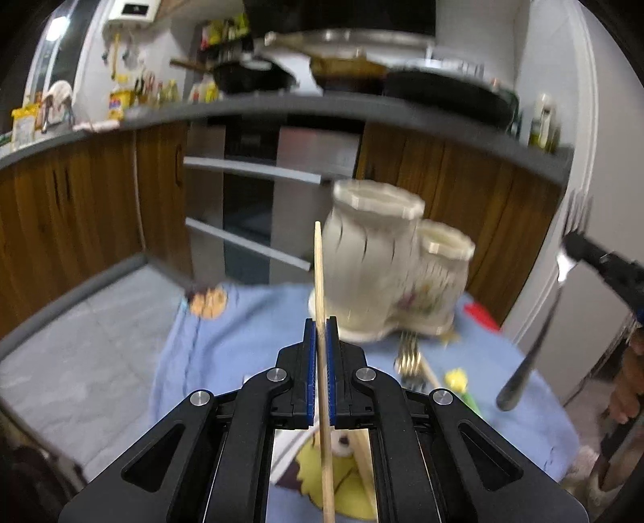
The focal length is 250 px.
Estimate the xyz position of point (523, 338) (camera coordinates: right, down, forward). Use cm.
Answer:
(39.9, 14.4, 35.4)

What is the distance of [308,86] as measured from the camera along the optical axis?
3.115 feet

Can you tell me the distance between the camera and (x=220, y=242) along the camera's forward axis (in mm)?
766

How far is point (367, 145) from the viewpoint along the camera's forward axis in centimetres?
46.3

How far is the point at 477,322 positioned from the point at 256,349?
304 millimetres

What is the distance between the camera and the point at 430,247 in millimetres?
226

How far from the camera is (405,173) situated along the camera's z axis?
17.91 inches

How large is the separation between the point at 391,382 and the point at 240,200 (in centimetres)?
67.8

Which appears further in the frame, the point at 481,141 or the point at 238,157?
the point at 238,157

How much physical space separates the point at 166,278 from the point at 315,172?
987mm

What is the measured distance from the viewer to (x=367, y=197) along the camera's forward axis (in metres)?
0.246

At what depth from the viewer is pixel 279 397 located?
0.073m

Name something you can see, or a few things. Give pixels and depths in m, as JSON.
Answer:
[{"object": "yellow pick", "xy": [457, 378], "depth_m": 0.215}, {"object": "blue cloth", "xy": [226, 350], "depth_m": 0.215}, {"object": "holder", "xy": [374, 262], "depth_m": 0.200}, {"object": "chopstick", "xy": [319, 277], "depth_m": 0.158}, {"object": "fork", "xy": [409, 355], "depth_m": 0.248}]

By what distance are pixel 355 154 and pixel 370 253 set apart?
1.189 ft

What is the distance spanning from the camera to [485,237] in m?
0.428

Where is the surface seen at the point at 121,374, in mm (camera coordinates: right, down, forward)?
(-692, 377, 582)

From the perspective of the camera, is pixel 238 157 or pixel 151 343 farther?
pixel 151 343

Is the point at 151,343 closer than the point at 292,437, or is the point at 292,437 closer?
the point at 292,437
